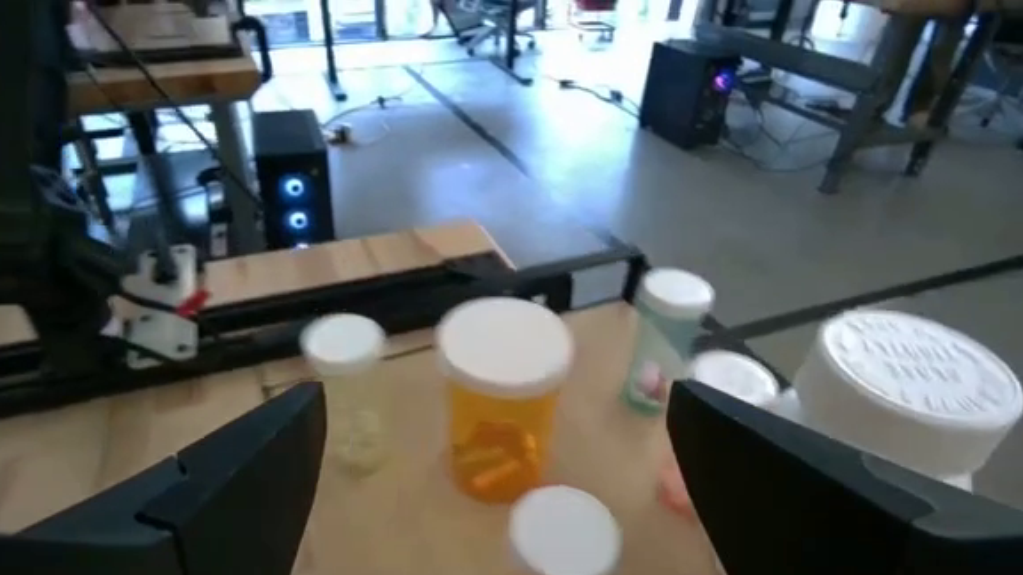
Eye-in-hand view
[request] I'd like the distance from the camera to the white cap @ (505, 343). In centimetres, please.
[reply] Approximately 18.9 centimetres.
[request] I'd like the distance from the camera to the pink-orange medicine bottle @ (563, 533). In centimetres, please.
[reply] Approximately 13.7 centimetres.
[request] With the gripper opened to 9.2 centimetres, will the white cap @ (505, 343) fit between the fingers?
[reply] Yes.
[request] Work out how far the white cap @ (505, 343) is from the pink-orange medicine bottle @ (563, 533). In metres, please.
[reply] Approximately 0.067 metres.
